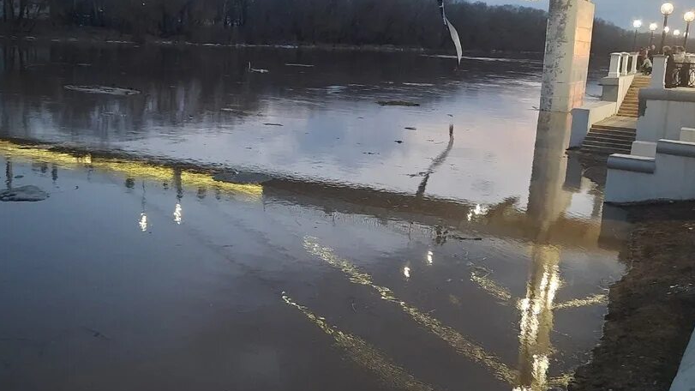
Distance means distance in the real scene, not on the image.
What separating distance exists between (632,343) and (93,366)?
17.4ft

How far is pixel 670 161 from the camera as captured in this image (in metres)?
14.2

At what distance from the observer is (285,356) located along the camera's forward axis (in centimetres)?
705

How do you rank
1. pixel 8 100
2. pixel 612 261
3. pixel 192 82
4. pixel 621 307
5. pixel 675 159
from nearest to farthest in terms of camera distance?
pixel 621 307 → pixel 612 261 → pixel 675 159 → pixel 8 100 → pixel 192 82

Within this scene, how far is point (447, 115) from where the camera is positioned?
31.4 m

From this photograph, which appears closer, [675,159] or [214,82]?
[675,159]

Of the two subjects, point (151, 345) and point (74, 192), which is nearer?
point (151, 345)

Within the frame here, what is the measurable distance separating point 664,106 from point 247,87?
78.2ft

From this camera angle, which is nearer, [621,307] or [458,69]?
[621,307]

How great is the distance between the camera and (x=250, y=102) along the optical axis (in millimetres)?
31373

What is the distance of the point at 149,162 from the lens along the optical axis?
641 inches

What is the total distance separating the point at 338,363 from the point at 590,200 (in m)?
10.2

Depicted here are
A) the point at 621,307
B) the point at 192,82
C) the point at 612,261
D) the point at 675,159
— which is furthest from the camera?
the point at 192,82

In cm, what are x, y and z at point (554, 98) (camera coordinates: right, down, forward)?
(932, -445, 3378)

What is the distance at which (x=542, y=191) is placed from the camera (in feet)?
53.9

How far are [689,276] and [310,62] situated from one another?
6940cm

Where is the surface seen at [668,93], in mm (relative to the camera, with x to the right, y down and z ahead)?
(8319, -2674, 19667)

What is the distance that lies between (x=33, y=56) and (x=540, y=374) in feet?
186

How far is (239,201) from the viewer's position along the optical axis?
43.6 feet

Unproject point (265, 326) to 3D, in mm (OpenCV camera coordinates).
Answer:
(-876, 1377, 7727)

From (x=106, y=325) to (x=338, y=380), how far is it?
8.24 feet

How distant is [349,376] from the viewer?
676 centimetres

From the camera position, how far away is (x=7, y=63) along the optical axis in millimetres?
45613
